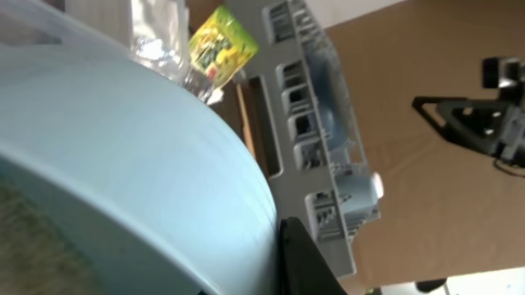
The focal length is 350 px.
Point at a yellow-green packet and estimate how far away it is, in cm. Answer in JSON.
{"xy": [222, 45], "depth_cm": 33.9}
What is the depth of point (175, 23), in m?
0.202
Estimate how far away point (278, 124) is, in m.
0.504
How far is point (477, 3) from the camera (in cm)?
102.2
